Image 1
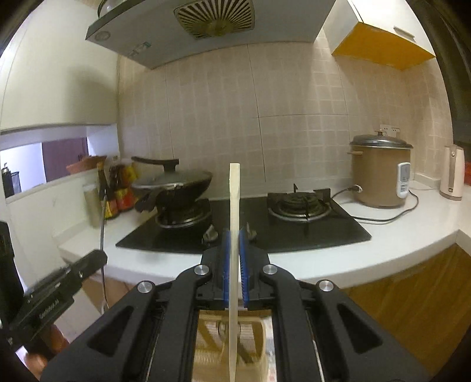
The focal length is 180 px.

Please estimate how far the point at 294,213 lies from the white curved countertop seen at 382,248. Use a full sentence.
As the crow flies, the point at 294,213 to the white curved countertop seen at 382,248 is 28.6 cm.
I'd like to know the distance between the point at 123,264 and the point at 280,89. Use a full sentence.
The segment joining the point at 123,264 and the point at 280,89 has a length of 90.1 cm.
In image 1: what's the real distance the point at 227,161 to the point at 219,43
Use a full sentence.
The point at 219,43 lies at a distance from the point at 227,161 of about 61.0 cm.
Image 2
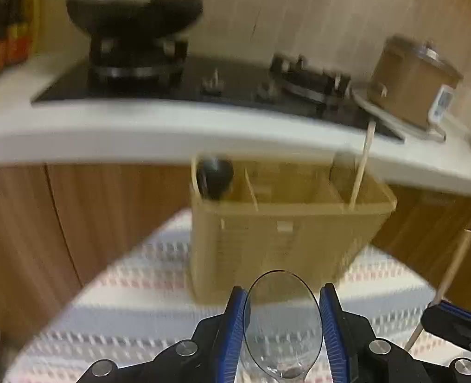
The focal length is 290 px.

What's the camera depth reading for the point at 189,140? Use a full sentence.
Relative to the camera, the point at 189,140 sits at a depth of 36.4 cm.
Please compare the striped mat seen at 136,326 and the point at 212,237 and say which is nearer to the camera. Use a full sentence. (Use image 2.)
Of the striped mat seen at 136,326 and the point at 212,237, the one in front from the camera's view is the point at 212,237.
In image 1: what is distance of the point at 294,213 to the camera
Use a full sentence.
The point at 294,213 has a depth from the camera of 52.8 cm.
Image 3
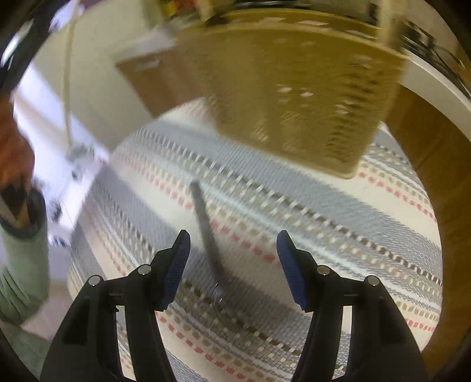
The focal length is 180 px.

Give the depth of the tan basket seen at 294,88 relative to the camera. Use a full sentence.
The tan basket seen at 294,88 has a depth from the camera of 12.0 cm.
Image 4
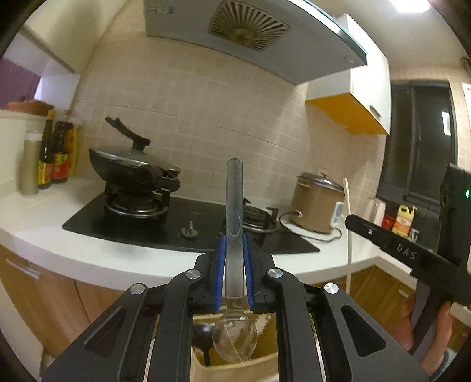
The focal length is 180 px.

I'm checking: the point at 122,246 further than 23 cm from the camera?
Yes.
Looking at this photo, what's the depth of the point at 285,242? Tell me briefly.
The depth of the point at 285,242 is 54.6 cm.
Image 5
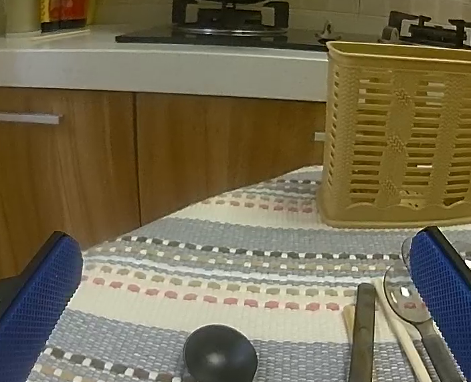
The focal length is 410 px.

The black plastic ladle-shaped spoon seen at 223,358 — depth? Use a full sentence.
The distance between the camera and the black plastic ladle-shaped spoon seen at 223,358 comes out to 19.7 cm.
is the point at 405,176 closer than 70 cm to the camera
Yes.
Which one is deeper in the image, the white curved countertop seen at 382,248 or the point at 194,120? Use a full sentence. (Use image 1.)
When the point at 194,120 and the white curved countertop seen at 382,248 are compared by camera distance, the farther is the point at 194,120.
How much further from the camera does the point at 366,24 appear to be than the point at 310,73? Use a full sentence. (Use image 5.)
The additional distance from the camera to the point at 366,24, beyond the point at 310,73, is 50.8 cm.
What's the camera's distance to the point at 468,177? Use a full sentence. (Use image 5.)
The distance from the camera to the point at 468,177 is 31.0 cm.
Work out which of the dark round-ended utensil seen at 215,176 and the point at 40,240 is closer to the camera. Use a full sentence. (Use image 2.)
Of the point at 40,240 and the dark round-ended utensil seen at 215,176, the one nearer the lens is the dark round-ended utensil seen at 215,176.
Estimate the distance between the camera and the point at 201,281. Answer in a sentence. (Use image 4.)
The distance between the camera and the point at 201,281 comes out to 7.7 cm.
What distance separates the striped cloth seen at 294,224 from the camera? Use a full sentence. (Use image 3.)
The distance between the lens and the striped cloth seen at 294,224 is 17.1 cm.
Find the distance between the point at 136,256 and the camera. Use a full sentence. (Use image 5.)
In camera coordinates, the point at 136,256 has a depth of 30.0 cm.
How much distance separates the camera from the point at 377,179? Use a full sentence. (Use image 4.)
The camera sees the point at 377,179 at a depth of 109.0 cm.
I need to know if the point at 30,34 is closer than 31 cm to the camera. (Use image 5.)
No.
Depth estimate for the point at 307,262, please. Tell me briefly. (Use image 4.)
The point at 307,262 sits 44.7 cm from the camera.
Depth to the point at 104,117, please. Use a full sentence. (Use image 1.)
The camera is separated from the point at 104,117 by 75.7 cm.
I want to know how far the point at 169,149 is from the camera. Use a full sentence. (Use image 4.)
The estimated depth of the point at 169,149 from the camera is 76.7 cm.
